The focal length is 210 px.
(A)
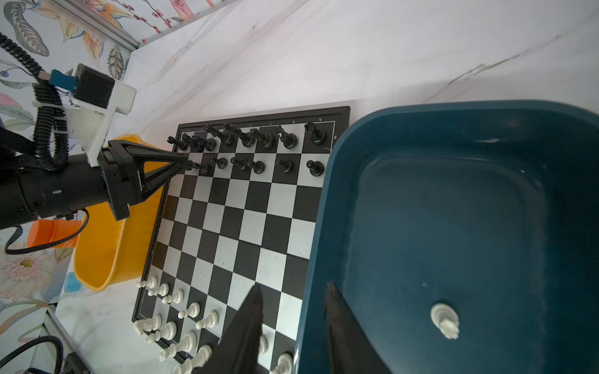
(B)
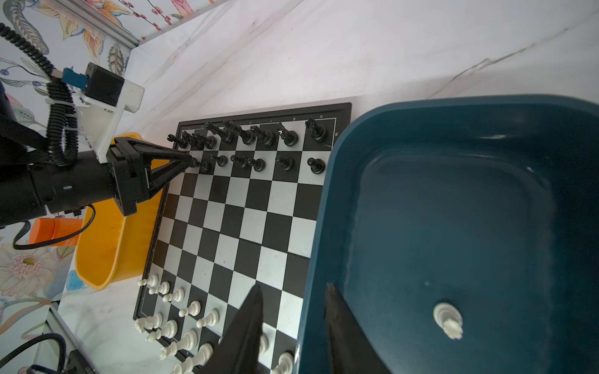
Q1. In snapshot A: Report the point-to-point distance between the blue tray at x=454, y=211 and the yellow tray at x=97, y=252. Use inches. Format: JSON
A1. {"result_in": 22.7}

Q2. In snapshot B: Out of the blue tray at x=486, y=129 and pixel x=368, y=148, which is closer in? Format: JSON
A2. {"result": "blue tray at x=486, y=129"}

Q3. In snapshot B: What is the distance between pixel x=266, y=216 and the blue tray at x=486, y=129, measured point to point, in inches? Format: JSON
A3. {"result_in": 8.3}

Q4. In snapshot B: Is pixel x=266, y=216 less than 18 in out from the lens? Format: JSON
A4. {"result": true}

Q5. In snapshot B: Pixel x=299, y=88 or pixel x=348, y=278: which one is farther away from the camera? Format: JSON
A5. {"result": "pixel x=299, y=88"}

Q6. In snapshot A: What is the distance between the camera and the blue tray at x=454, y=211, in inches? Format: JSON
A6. {"result_in": 7.0}

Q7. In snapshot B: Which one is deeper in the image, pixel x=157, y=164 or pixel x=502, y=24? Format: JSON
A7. {"result": "pixel x=157, y=164"}

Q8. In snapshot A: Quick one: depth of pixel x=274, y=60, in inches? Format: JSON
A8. {"result_in": 13.0}

